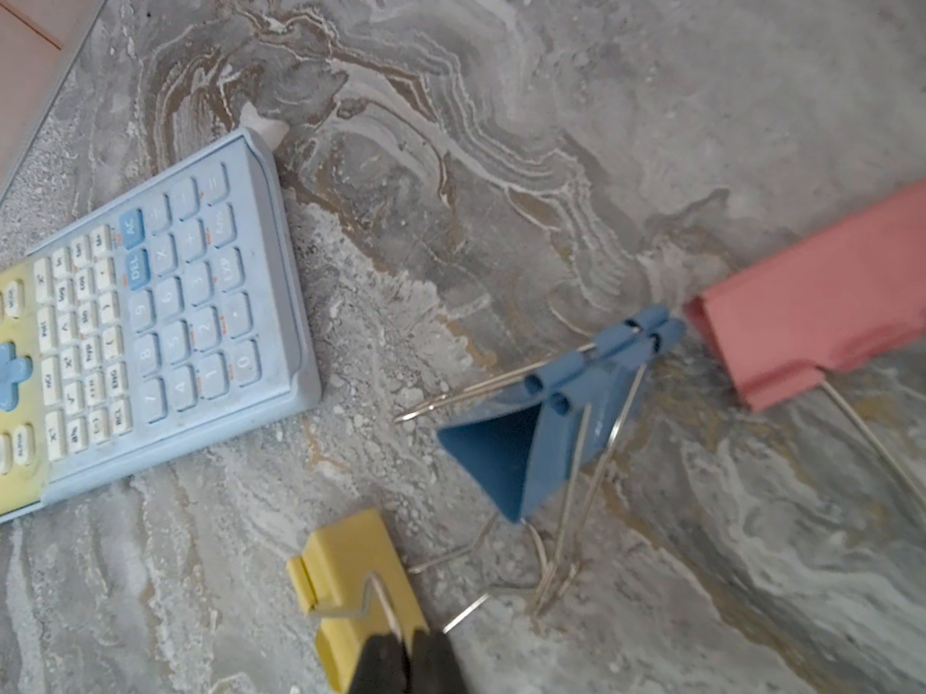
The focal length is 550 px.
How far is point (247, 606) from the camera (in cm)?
15.0
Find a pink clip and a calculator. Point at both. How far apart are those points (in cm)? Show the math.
Pink clip: pixel (844, 298), depth ~ 10.2 cm
Calculator: pixel (127, 349), depth ~ 16.1 cm
Difference in the image plane ~ 16.3 cm
Depth difference = 16.1 - 10.2 = 5.9 cm
Distance = sqrt(difference in the image plane**2 + depth difference**2) = sqrt(16.3**2 + 5.9**2) = 17.3 cm
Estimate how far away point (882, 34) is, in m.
0.118
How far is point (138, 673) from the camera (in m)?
0.159
